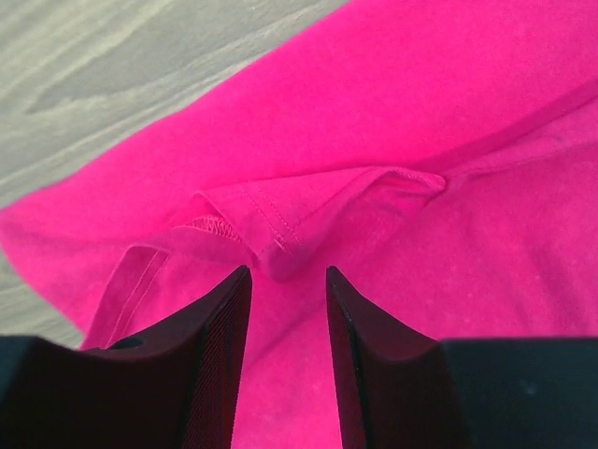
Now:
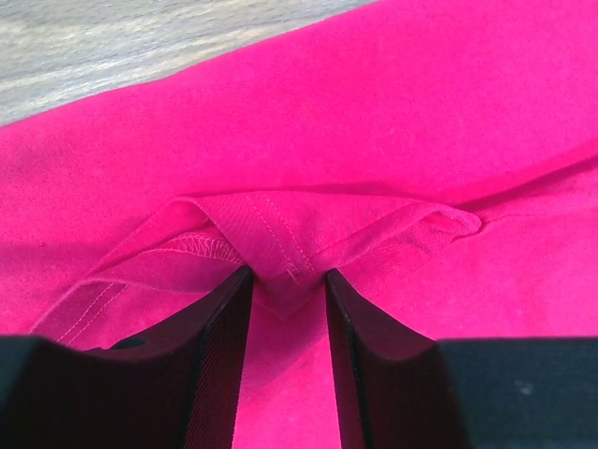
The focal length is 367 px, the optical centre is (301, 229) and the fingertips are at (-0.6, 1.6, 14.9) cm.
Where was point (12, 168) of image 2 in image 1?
[99, 186]
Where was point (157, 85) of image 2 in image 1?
[179, 115]
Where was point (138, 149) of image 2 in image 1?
[170, 161]
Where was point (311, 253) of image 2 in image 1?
[293, 224]
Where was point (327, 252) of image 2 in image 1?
[306, 221]
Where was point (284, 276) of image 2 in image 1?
[274, 246]
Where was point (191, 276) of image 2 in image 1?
[210, 251]
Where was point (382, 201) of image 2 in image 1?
[349, 173]
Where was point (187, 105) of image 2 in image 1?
[198, 124]
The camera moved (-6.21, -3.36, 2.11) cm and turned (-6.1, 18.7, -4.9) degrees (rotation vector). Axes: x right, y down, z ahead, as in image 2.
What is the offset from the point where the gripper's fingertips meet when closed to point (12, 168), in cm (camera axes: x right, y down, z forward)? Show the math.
Match in image 1: (99, 186)
Lens distortion: small
Without the rotation = (99, 186) rotated by (6.1, -18.7, 4.9) degrees = (-100, 97)
Parallax in x = -100 - 12 = -112 px
Pixels from centre = -100 - 301 = -401 px
Depth = (focal length * move right - pixels from centre * move ahead) / parallax = (367 * (-6.21) - (-401) * 2.11) / (-112) = (-2279.07 - (-846.11)) / (-112) = -1432.96 / (-112) = 12.8 cm
Right of the camera = (x - centre x) * depth / focal length = (12 - 301) * 12.8 / 367 = -10.1 cm
Down from the camera = (y - centre y) * depth / focal length = (168 - 229) * 12.8 / 367 = -2.1 cm
Offset = (right, down, depth) - fingertips = (-10.1, -2.1, 12.8) - (-0.6, 1.6, 14.9) = (-9.5, -3.7, -2.1) cm
If I closed now, would that point be between the fingertips? no
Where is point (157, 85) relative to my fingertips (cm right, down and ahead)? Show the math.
Match in image 1: (179, 115)
Lens distortion: small
Without the rotation = (179, 115) rotated by (6.1, -18.7, 4.9) degrees = (29, 25)
Parallax in x = 29 - 157 = -128 px
Pixels from centre = 29 - 301 = -272 px
Depth = (focal length * move right - pixels from centre * move ahead) / parallax = (367 * (-6.21) - (-272) * 2.11) / (-128) = (-2279.07 - (-573.92)) / (-128) = -1705.15 / (-128) = 13.3 cm
Right of the camera = (x - centre x) * depth / focal length = (157 - 301) * 13.3 / 367 = -5.2 cm
Down from the camera = (y - centre y) * depth / focal length = (85 - 229) * 13.3 / 367 = -5.2 cm
Offset = (right, down, depth) - fingertips = (-5.2, -5.2, 13.3) - (-0.6, 1.6, 14.9) = (-4.6, -6.8, -1.6) cm
If I closed now, would that point be between the fingertips? no
